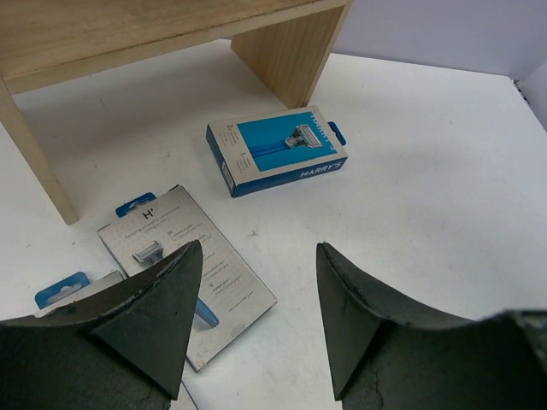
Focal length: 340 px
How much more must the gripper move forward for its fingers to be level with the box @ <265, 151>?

Looks like 289 mm.

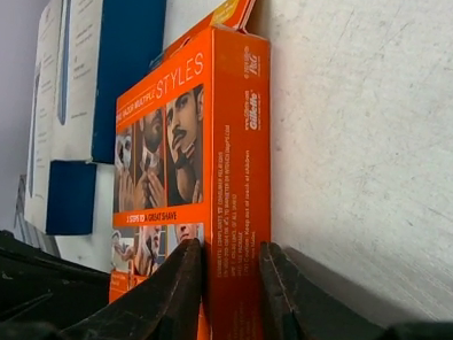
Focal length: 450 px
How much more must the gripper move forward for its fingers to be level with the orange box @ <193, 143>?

Looks like 28 mm.

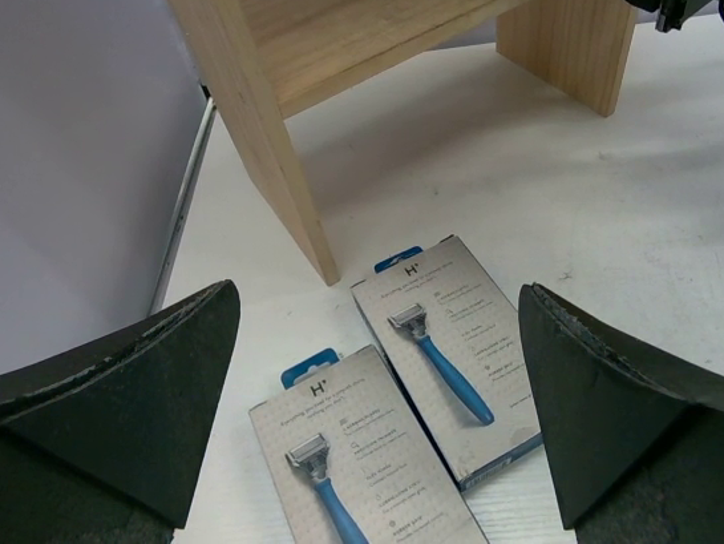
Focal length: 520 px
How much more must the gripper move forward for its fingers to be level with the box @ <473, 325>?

Looks like 132 mm.

